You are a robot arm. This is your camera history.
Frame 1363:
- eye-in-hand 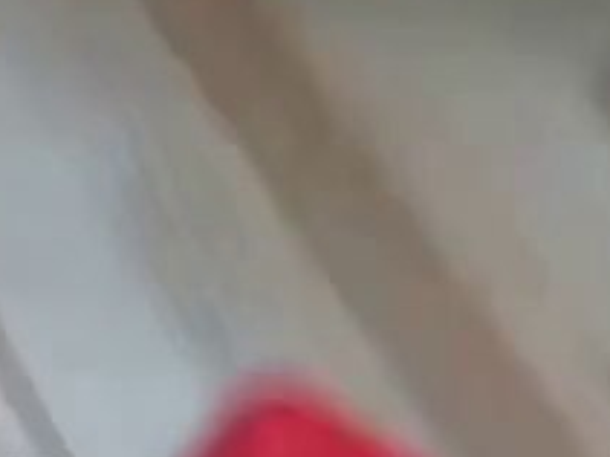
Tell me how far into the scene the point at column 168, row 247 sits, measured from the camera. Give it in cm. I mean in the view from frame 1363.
25.2 centimeters
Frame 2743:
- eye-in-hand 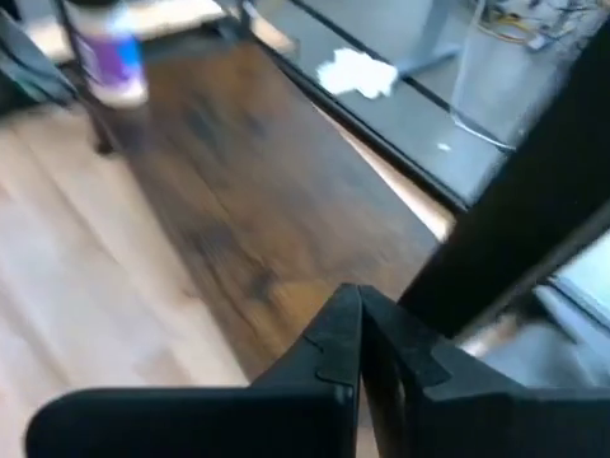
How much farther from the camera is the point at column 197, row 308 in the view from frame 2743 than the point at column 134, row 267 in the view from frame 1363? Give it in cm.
16.4 centimeters
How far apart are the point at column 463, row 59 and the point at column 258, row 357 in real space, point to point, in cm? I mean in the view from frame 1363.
10.0 centimeters
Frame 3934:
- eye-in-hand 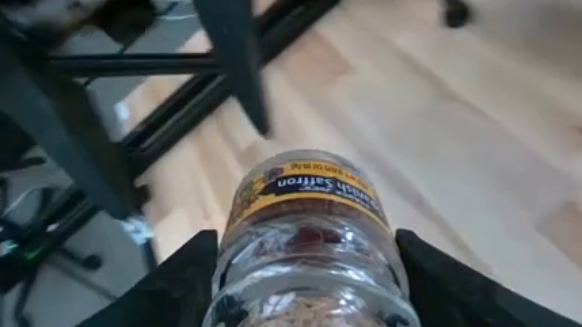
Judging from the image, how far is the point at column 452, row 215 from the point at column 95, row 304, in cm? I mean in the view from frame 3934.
162.1 centimeters
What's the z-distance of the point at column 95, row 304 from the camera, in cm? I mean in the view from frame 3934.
163.1 centimeters
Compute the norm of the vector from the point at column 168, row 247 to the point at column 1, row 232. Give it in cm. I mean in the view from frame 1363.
4.6 centimeters
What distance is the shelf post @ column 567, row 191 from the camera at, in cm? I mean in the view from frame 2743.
5.9 centimeters
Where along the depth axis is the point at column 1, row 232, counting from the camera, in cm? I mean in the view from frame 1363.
25.3 centimeters
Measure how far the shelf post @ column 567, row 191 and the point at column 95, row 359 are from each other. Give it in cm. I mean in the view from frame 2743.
40.3 centimeters
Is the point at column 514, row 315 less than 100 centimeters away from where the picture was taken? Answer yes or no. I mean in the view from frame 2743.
Yes
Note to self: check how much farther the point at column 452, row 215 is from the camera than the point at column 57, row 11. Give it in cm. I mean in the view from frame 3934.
21.8 centimeters
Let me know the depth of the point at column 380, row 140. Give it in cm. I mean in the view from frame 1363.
26.1 centimeters
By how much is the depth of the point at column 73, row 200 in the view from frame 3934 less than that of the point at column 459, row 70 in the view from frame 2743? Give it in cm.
173.3 centimeters
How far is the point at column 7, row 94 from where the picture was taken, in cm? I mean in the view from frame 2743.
50.9 centimeters
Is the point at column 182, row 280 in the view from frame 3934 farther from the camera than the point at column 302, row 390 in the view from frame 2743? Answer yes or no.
Yes
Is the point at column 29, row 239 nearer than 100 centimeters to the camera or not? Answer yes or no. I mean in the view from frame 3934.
Yes
